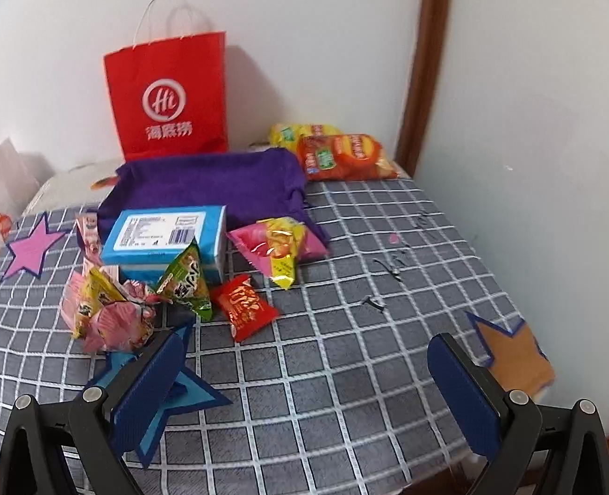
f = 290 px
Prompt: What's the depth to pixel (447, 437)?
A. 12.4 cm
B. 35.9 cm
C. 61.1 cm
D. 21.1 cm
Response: D

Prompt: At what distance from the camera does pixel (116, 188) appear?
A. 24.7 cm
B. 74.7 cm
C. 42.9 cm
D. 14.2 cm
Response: C

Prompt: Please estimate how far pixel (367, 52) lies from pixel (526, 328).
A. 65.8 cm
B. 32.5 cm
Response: A

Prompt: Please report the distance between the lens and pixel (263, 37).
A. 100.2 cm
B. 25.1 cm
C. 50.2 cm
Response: C

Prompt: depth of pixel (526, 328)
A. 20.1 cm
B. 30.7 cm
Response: B

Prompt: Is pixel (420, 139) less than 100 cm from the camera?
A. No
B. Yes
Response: B

